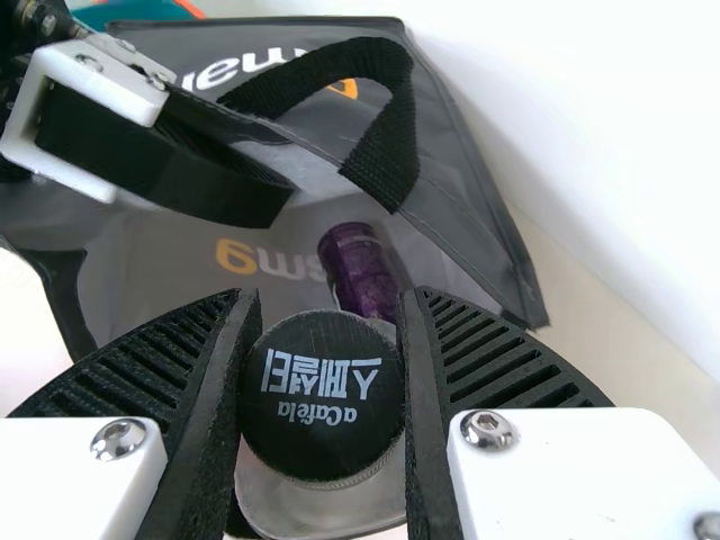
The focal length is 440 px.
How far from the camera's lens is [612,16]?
0.292 m

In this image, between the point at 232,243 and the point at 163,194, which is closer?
the point at 163,194

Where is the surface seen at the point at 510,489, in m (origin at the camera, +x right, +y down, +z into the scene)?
(0.019, 0.028, 0.055)

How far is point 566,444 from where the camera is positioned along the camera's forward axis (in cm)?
6.1

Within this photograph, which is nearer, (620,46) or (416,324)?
(416,324)

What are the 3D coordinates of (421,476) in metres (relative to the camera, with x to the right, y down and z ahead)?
(0.009, 0.029, 0.063)

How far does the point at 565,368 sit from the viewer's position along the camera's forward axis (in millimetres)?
81

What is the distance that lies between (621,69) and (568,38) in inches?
1.86

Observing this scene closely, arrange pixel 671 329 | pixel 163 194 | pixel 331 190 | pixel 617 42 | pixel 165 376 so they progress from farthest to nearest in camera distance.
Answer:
pixel 671 329 → pixel 617 42 → pixel 331 190 → pixel 163 194 → pixel 165 376

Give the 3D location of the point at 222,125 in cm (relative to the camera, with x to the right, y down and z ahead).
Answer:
(-5.5, -5.7, 17.6)

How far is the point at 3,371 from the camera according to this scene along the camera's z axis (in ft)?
1.230

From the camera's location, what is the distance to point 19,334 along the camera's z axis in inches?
15.52

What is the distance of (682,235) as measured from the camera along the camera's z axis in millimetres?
326

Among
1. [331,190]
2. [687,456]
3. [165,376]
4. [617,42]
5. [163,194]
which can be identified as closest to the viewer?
[687,456]

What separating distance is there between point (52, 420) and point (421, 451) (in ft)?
0.183

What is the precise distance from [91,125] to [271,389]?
10.6cm

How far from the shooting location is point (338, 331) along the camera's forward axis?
9.8 cm

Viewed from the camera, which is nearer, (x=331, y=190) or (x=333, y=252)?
(x=331, y=190)

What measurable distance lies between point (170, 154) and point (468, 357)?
0.391ft

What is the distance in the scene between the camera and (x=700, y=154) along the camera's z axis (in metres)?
0.288

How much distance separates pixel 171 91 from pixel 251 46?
0.569 feet

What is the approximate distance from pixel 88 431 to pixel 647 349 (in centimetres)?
42.9

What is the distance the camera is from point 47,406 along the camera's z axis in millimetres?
72
